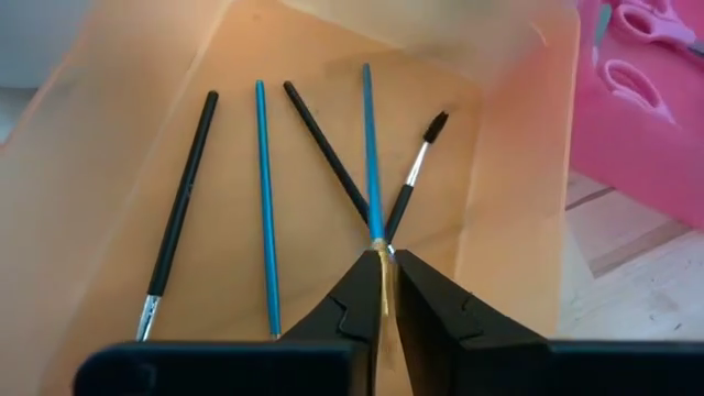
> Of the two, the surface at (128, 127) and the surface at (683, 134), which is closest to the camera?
The surface at (128, 127), it seems.
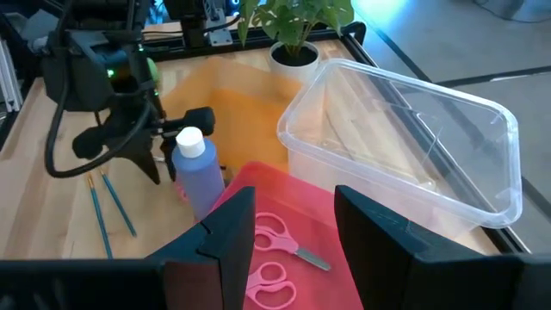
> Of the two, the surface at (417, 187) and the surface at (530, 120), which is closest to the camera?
The surface at (417, 187), it seems.
